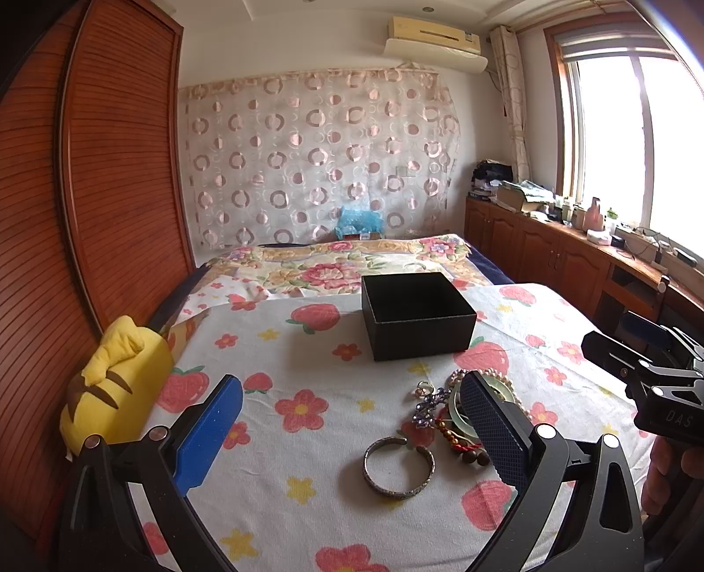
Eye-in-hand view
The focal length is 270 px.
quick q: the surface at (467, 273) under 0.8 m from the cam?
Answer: No
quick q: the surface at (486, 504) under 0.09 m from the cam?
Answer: No
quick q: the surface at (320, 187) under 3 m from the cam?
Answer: Yes
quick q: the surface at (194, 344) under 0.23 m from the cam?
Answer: No
